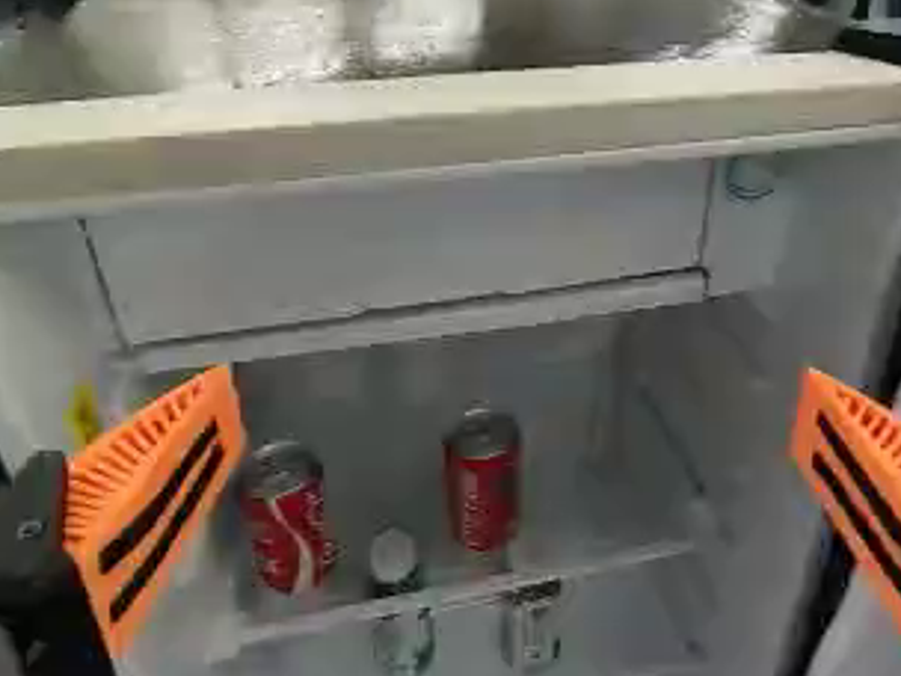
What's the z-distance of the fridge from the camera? 39.9cm
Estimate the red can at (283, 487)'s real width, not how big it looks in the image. 5.1cm
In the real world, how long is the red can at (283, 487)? 11.2cm
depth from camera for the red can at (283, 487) 48.9cm
